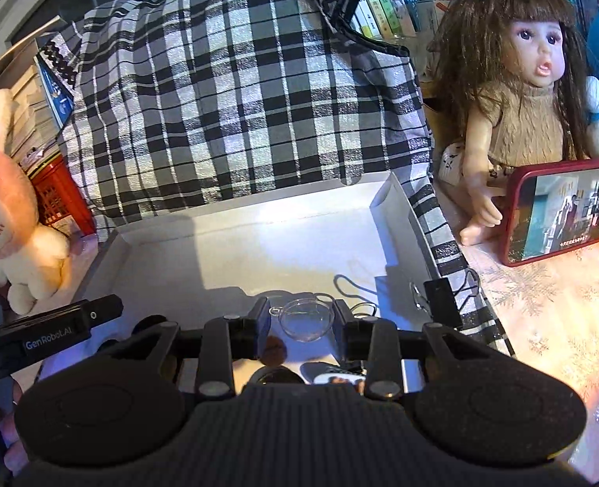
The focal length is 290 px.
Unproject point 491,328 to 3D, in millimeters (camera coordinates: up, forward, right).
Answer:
(-54, 149, 120)

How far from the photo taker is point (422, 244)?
178mm

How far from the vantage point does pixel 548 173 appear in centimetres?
13.9

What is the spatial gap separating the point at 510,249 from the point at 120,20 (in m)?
0.438

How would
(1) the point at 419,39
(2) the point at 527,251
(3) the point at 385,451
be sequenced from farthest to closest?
1. (1) the point at 419,39
2. (2) the point at 527,251
3. (3) the point at 385,451

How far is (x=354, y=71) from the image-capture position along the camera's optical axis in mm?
224

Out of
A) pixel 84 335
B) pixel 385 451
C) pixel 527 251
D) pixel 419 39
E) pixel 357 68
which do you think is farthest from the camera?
pixel 419 39

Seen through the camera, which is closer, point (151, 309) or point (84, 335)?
point (84, 335)

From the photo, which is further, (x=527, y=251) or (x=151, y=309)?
(x=151, y=309)

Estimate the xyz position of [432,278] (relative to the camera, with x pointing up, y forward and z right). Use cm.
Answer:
(-2.1, 15.9, 7.8)

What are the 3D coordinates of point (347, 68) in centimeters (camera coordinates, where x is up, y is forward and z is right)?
(15.6, 22.4, 4.3)

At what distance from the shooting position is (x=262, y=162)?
26.5cm

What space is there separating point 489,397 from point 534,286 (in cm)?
17.8

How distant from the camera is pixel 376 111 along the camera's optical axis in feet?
0.787

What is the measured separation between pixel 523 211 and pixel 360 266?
0.129 meters

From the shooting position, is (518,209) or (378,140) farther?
(378,140)

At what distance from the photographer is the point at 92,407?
42mm

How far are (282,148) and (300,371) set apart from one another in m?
0.190

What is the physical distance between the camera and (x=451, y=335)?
0.076 metres

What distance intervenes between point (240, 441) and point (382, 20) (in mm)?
376

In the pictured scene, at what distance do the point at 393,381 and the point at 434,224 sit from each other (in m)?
0.188

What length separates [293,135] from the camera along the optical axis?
254mm

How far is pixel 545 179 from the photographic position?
142mm
